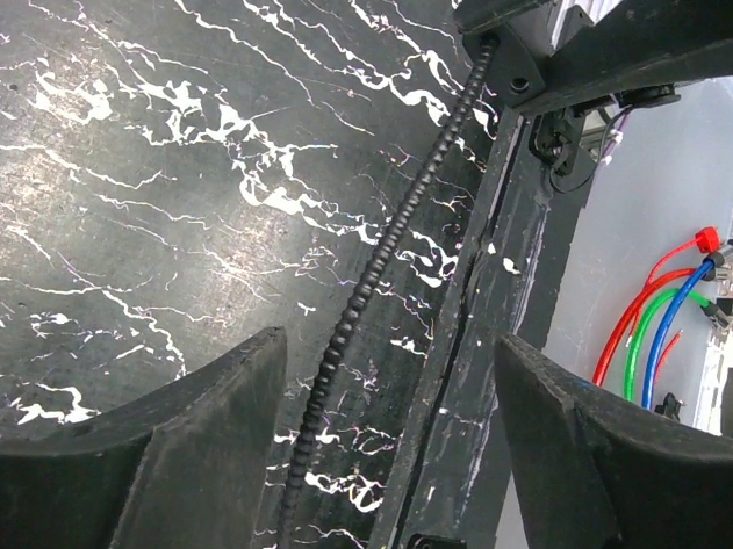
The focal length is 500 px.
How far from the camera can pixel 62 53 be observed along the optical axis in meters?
0.317

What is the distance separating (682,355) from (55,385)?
0.778m

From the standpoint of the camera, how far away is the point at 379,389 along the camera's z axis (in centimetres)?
43.6

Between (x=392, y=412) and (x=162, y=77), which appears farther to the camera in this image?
(x=392, y=412)

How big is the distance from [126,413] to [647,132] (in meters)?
0.756

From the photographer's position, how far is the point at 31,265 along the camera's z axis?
12.12 inches

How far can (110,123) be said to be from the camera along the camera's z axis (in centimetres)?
33.1

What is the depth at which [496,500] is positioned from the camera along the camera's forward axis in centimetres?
50.8

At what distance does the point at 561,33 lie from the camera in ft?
1.878

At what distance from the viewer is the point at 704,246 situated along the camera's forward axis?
728 mm

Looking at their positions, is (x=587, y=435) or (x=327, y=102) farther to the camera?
(x=327, y=102)

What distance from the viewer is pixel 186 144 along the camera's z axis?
0.355m

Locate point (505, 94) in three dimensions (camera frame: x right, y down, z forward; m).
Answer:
(0.051, -0.065, 0.179)

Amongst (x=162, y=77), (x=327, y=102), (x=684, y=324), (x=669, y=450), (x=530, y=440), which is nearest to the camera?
(x=669, y=450)

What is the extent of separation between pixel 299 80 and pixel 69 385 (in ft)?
0.885

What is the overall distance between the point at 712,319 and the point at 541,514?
84.1cm

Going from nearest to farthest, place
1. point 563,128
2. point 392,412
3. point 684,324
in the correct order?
point 392,412, point 563,128, point 684,324

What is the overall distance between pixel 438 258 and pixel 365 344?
0.110 m

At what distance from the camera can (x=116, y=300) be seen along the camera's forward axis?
13.03 inches

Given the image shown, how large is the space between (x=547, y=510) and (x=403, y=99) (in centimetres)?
41.3

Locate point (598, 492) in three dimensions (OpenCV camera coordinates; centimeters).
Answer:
(3.4, 3.2, 7.1)

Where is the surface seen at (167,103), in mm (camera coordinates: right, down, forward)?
(-134, -116, 349)

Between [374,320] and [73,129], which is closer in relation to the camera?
[73,129]
